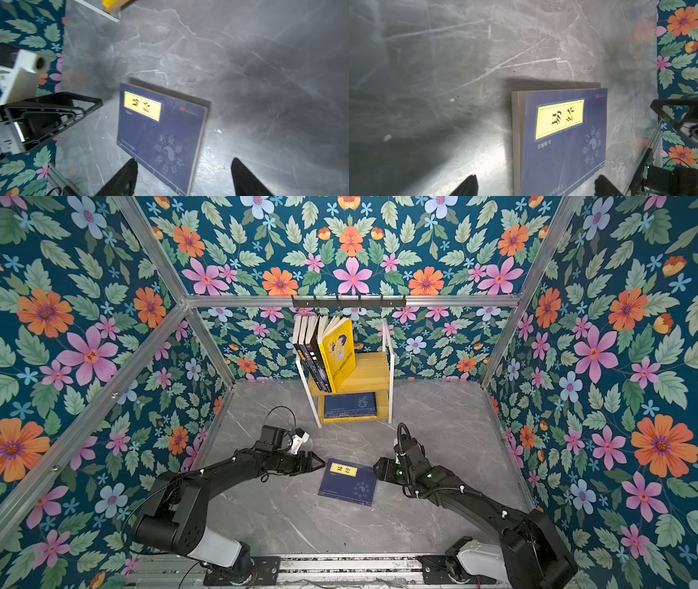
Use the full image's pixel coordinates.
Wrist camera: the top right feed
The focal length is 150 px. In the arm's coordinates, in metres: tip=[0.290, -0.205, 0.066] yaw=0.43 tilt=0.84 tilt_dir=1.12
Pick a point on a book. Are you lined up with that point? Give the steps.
Book: pixel (559, 148)
Spot straight below the gripper: (494, 160)
Gap right in the picture ≈ 0.078 m
Gap up in the picture ≈ -0.003 m
Picture right, in the arm's axes = (cos(yaw), sin(yaw)) = (cos(0.43), sin(0.43)) = (0.909, 0.417)
Picture up, in the arm's axes = (-sin(yaw), cos(yaw)) = (-0.417, 0.909)
Move = gap right × picture right + gap up × picture up = 0.078 × (0.909, 0.417) + (-0.003) × (-0.417, 0.909) = (0.072, 0.030) m
Target = tip + move = (0.290, -0.205) + (0.072, 0.030) = (0.362, -0.175) m
Distance to move = √(0.072² + 0.030²) = 0.078 m
Lined up (within 0.02 m)? 0.078 ≥ 0.02, so no
